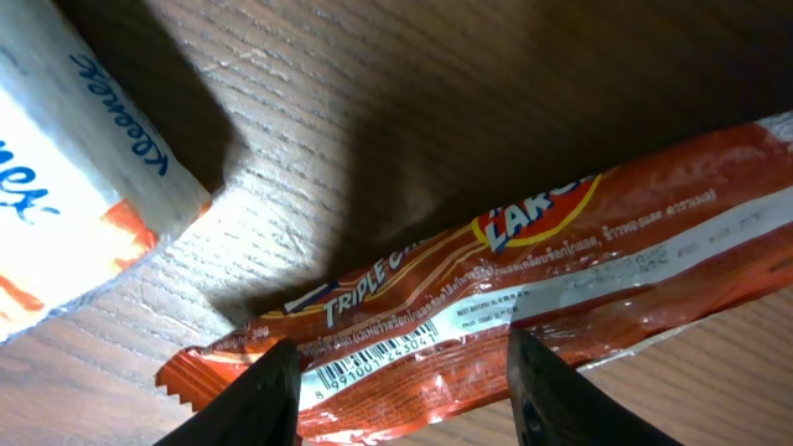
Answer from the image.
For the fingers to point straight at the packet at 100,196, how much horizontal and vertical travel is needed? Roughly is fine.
Left by 0.05 m; up by 0.05 m
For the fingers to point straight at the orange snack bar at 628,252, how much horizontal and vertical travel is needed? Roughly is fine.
Right by 0.05 m; up by 0.03 m
